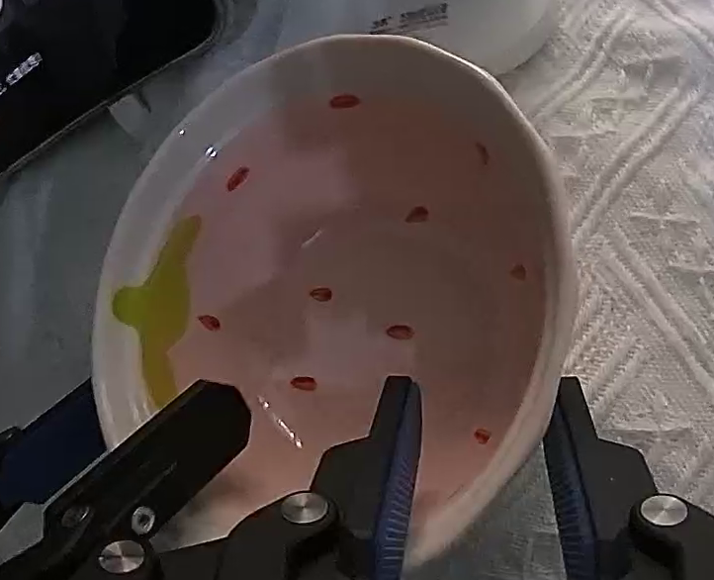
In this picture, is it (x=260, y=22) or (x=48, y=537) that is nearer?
(x=48, y=537)

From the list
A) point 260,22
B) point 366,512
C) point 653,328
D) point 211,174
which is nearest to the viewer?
point 366,512

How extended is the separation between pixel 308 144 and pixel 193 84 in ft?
0.382

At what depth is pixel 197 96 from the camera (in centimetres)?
24.0

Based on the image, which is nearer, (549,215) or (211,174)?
(549,215)

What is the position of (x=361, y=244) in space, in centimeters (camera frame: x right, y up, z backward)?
(0.1, 1.2, -16.7)

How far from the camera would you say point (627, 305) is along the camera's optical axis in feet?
0.466

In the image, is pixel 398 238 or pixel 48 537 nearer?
pixel 48 537

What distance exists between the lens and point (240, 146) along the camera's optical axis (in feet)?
0.515

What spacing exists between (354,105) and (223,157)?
3.9 cm

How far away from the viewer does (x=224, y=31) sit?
22.9 centimetres

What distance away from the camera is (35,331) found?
251mm

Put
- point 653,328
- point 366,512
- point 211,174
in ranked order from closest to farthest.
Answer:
point 366,512 → point 653,328 → point 211,174

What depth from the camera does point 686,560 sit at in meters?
0.064

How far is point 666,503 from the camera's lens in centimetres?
7.5

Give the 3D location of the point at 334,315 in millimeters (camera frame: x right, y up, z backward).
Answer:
(-6, -7, -172)

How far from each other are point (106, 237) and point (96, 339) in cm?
10.5

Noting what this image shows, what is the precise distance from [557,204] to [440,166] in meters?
0.045

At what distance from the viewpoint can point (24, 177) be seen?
11.49 inches

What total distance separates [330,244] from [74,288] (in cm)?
13.7

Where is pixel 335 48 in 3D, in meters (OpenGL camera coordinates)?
(-0.006, 0.056, -0.135)

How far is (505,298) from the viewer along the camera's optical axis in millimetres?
138

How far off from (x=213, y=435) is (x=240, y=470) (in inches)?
0.93
